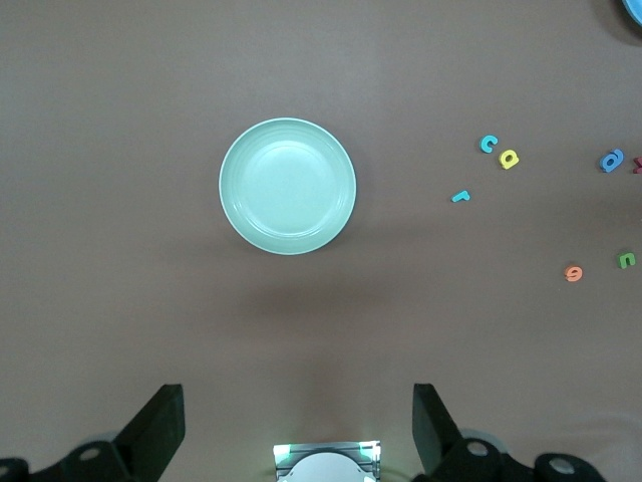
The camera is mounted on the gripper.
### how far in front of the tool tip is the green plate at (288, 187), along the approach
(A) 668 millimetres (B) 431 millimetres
(B)

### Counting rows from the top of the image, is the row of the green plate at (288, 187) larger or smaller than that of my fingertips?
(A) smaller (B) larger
(A)

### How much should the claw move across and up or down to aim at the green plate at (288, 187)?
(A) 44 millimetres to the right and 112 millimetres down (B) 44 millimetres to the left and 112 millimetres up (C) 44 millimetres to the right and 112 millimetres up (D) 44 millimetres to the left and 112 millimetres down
(B)

